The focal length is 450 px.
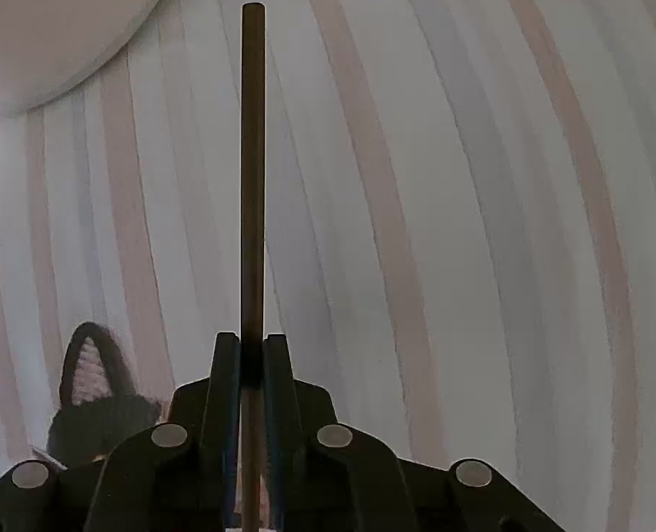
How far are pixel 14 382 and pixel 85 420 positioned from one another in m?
0.040

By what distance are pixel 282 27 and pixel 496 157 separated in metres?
0.094

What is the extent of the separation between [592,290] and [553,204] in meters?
0.035

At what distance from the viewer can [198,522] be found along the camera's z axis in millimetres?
62

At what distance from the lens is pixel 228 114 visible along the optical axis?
6.07 inches

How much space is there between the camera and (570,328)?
0.476 feet

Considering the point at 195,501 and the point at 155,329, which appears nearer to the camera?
the point at 195,501

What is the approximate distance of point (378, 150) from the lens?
0.151 metres

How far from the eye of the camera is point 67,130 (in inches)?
6.19

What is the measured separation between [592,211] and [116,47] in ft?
0.657

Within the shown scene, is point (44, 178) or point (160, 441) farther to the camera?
point (44, 178)

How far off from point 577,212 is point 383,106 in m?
0.082

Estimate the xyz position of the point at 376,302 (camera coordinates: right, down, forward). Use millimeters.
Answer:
(16, 12, 149)

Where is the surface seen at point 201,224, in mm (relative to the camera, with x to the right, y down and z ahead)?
(-45, -15, 153)

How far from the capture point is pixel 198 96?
155 mm

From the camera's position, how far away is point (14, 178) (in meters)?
0.158

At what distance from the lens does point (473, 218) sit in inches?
5.85

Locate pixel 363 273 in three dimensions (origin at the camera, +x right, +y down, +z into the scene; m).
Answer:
(0.012, 0.003, 0.150)

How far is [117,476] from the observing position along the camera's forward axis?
60mm

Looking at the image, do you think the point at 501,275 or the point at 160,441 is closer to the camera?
the point at 160,441

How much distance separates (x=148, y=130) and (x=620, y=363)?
0.205m
